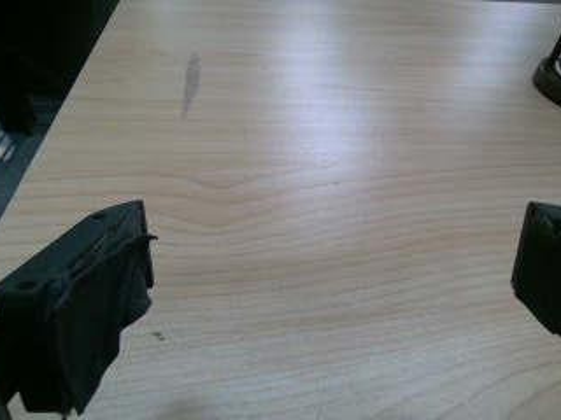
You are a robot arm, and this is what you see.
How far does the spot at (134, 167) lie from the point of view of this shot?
193 millimetres.

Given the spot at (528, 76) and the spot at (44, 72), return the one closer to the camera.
The spot at (528, 76).

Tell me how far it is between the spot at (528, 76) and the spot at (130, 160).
321 millimetres.

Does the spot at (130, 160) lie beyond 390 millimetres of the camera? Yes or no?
No.

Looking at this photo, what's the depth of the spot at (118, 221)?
81 millimetres.

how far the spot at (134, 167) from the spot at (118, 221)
122 millimetres.

